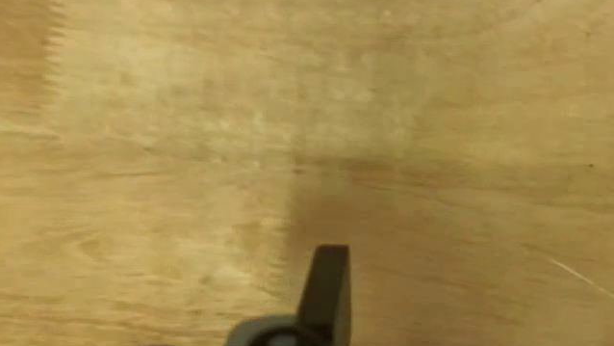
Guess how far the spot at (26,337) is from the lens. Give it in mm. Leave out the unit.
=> 261
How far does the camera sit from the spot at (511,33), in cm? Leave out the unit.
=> 24
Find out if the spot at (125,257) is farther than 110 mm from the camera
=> Yes.
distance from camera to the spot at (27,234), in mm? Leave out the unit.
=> 260
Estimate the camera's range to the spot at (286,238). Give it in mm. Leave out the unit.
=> 249
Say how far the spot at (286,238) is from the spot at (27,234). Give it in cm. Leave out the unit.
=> 9
